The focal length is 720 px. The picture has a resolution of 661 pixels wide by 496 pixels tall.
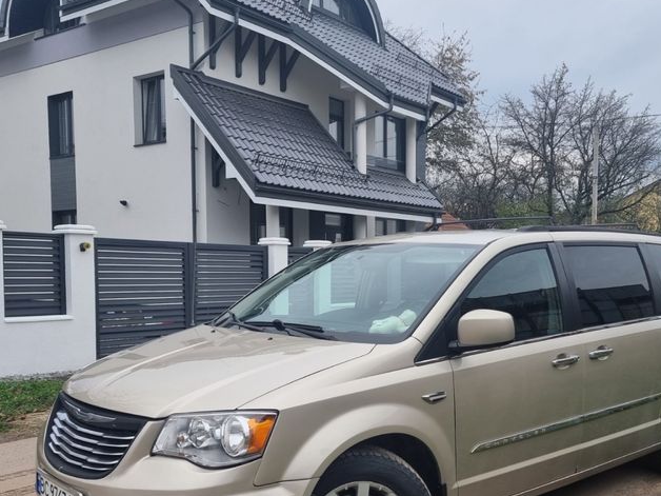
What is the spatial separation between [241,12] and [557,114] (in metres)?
17.9

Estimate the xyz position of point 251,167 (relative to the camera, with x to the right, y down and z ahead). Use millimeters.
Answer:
(-1444, -1459, 13577)

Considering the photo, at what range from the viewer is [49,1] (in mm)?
19047

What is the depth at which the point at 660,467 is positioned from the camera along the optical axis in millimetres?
5061

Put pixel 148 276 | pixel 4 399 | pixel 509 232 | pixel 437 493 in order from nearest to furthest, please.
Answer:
pixel 437 493 < pixel 509 232 < pixel 4 399 < pixel 148 276

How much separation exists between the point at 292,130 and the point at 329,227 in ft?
9.61

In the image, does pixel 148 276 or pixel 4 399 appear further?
pixel 148 276

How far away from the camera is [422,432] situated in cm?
333

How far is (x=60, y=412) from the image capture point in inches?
142

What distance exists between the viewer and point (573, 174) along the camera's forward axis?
29521mm

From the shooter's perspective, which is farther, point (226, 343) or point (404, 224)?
point (404, 224)

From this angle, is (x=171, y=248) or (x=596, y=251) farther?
(x=171, y=248)

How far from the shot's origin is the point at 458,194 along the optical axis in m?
31.3

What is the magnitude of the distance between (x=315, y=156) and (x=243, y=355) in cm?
1272

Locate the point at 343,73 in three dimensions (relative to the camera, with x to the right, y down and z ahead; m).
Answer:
(0.32, -3.84, 16.24)

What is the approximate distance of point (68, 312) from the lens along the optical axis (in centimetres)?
1003

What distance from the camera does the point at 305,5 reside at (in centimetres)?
1846

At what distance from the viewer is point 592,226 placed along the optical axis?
4.96m

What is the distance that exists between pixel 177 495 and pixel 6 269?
764 centimetres

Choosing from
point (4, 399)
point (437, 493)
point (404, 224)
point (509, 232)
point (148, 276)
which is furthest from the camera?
point (404, 224)

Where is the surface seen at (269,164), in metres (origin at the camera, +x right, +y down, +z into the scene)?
(-1.15, -1.60, 14.25)

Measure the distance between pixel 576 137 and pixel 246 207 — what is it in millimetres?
18199

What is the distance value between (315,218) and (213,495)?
48.4 ft
